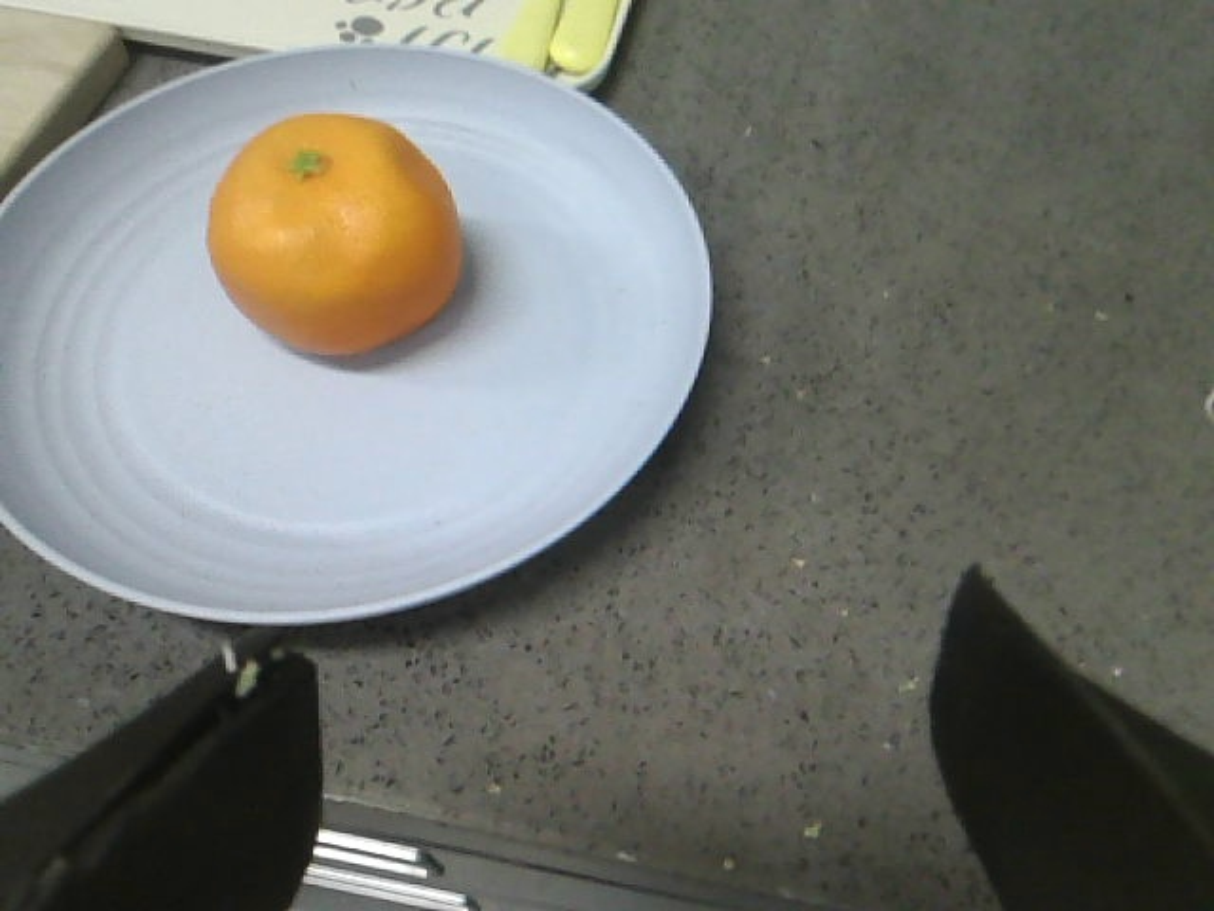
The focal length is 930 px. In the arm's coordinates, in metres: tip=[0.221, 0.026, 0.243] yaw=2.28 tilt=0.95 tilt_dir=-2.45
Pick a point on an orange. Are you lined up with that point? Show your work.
Orange: at (334, 232)
Where the gripper would land if lowered straight down: (615, 873)
Offset right in the image ≈ -0.076 m
Offset up in the image ≈ 0.153 m
Image right, in the arm's axes = (cos(yaw), sin(yaw)) = (cos(2.28), sin(2.28)) = (-0.651, 0.759)
Image up, in the arm's axes = (-sin(yaw), cos(yaw)) = (-0.759, -0.651)
Move = offset right × image right + offset up × image up = -0.076 × (-0.651, 0.759) + 0.153 × (-0.759, -0.651) = (-0.067, -0.157) m
Goal = tip + move = (0.221, 0.026) + (-0.067, -0.157) = (0.154, -0.131) m
Distance to move = √((-0.067)² + (-0.157)²) = 0.171 m
Lined up (within 0.02 m)? 0.171 ≥ 0.02, so no
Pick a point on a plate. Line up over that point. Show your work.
Plate: at (532, 418)
Where the gripper would land if lowered straight down: (615, 873)
Offset right in the image ≈ -0.024 m
Offset up in the image ≈ 0.127 m
Image right, in the arm's axes = (cos(yaw), sin(yaw)) = (cos(2.28), sin(2.28)) = (-0.651, 0.759)
Image up, in the arm's axes = (-sin(yaw), cos(yaw)) = (-0.759, -0.651)
Move = offset right × image right + offset up × image up = -0.024 × (-0.651, 0.759) + 0.127 × (-0.759, -0.651) = (-0.081, -0.101) m
Goal = tip + move = (0.221, 0.026) + (-0.081, -0.101) = (0.140, -0.075) m
Distance to move = √((-0.081)² + (-0.101)²) = 0.129 m
Already lined up (within 0.02 m)? 0.129 ≥ 0.02, so no
